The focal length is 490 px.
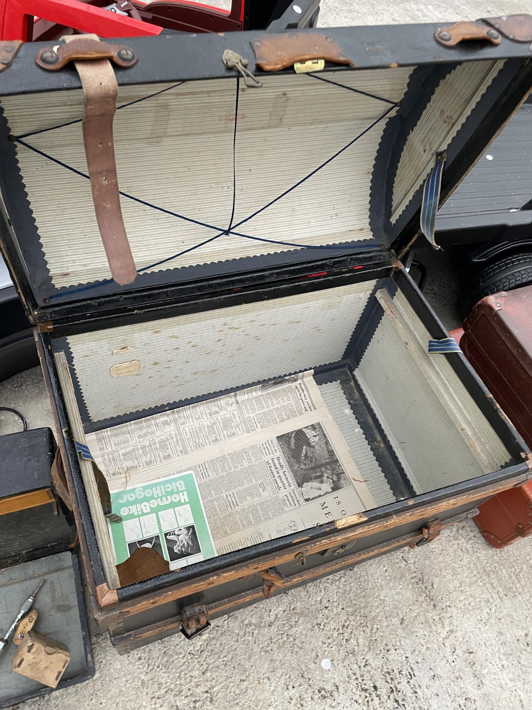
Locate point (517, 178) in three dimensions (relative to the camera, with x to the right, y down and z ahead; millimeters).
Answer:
(808, -566, 1563)

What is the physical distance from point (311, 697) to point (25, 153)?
4.26ft

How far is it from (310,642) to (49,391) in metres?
0.90

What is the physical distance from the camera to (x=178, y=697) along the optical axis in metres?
1.13

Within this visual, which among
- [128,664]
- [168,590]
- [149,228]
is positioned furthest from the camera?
[128,664]

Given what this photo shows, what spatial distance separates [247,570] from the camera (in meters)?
0.83

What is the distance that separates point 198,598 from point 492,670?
841mm

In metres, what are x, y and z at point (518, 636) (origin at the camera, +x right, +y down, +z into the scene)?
(0.66, 0.74, 1.28)

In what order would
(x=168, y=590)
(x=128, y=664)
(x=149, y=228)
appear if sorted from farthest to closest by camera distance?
(x=128, y=664) → (x=149, y=228) → (x=168, y=590)

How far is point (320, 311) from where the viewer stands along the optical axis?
4.26 ft

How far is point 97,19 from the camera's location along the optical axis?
1.34m

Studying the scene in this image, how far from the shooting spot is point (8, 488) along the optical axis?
3.10 feet

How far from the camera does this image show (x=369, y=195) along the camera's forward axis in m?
1.11

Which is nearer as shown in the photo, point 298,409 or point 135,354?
point 135,354

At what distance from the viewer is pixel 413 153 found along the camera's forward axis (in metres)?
1.00

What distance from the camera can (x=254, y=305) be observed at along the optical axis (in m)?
1.19

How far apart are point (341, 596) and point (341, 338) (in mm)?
707

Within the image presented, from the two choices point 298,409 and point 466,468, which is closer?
point 466,468

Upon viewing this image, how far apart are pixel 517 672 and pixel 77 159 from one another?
1.54 meters

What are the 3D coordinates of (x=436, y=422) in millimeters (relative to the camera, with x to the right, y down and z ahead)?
(417, 165, 1188)

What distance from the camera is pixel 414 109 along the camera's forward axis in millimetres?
962

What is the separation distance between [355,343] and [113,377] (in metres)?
0.70

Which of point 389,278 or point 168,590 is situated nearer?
point 168,590
